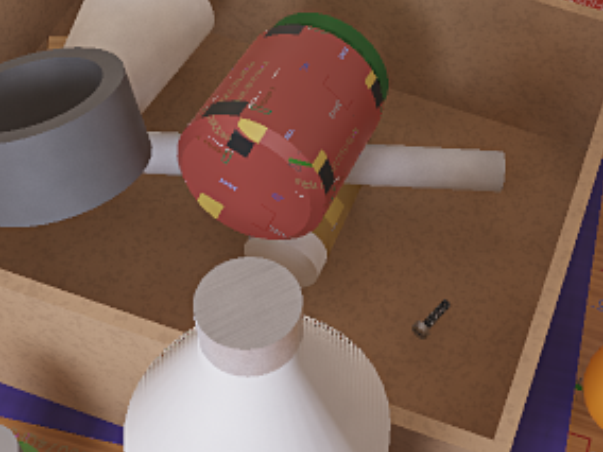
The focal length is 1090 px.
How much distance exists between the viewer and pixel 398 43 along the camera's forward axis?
72.6cm

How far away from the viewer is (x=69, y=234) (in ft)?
2.29

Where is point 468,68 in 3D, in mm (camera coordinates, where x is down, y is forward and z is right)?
(-105, 718, 111)

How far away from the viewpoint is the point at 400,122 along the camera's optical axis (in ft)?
2.45

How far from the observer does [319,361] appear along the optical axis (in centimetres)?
33.5

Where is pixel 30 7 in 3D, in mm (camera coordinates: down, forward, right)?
(-147, 760, -180)

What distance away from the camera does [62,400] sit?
628mm

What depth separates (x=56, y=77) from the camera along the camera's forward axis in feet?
2.00

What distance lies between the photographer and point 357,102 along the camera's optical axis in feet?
1.97

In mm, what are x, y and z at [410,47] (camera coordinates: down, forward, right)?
(-119, 725, 73)

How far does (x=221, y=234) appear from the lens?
2.280ft

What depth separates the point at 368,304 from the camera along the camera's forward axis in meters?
0.66
